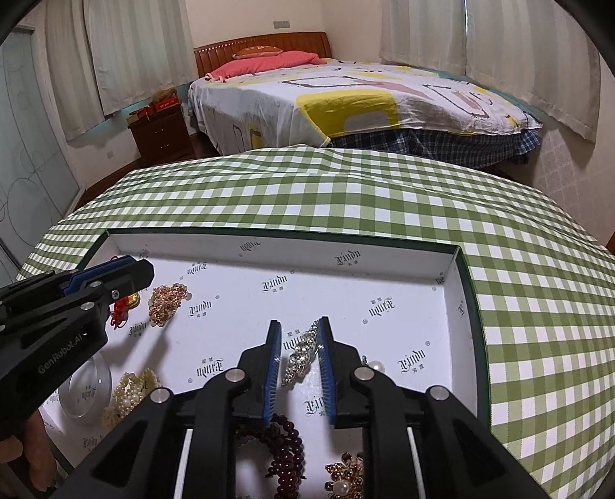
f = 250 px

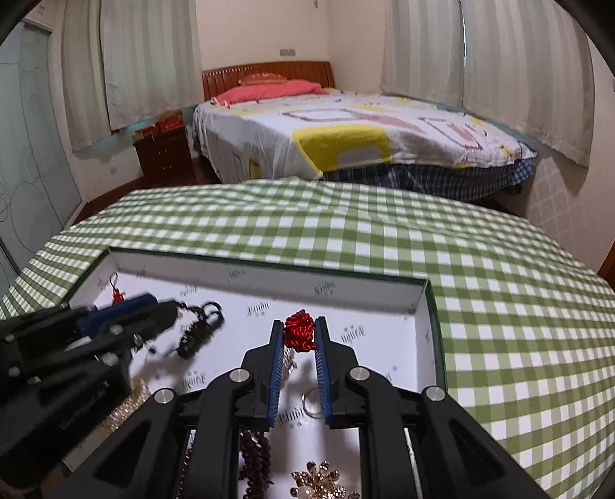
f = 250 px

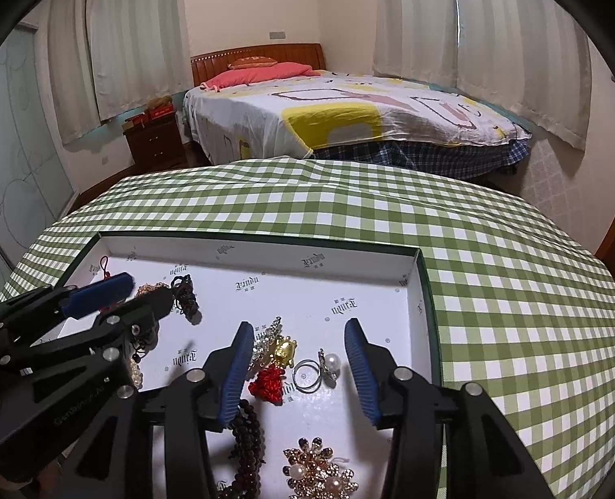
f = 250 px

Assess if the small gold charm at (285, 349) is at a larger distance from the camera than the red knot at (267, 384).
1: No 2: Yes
2: Yes
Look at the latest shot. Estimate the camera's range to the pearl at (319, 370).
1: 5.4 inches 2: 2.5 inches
1: 5.4 inches
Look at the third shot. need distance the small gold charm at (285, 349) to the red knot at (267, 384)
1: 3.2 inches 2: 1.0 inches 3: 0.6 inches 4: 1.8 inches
2: 1.0 inches
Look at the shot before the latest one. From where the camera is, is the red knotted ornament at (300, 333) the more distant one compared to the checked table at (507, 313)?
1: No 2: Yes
1: No
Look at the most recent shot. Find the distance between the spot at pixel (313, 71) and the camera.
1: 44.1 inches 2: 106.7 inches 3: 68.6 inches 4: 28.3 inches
3: 68.6 inches
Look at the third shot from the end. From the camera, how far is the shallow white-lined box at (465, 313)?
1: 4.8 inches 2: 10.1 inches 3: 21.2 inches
1: 4.8 inches
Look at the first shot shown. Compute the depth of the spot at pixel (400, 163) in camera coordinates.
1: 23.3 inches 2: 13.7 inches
2: 13.7 inches
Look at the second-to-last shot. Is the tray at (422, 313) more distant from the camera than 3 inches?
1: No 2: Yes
2: Yes
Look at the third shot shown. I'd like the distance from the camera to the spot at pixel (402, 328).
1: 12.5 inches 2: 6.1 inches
2: 6.1 inches
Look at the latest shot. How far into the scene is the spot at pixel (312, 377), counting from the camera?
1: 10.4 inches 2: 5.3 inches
2: 5.3 inches
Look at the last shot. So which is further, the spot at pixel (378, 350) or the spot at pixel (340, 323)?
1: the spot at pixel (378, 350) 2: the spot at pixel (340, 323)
2: the spot at pixel (340, 323)
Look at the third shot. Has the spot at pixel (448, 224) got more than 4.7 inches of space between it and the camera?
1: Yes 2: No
1: Yes
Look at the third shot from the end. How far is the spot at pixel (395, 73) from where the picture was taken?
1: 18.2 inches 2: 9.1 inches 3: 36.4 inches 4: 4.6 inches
3: 36.4 inches
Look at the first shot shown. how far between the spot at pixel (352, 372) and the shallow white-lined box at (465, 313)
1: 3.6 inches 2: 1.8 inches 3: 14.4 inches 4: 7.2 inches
1: 3.6 inches
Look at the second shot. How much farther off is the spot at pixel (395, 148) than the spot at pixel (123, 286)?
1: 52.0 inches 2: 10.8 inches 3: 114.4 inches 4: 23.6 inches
2: 10.8 inches
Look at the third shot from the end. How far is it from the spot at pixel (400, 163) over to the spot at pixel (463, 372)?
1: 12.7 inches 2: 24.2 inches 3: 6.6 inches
1: 12.7 inches
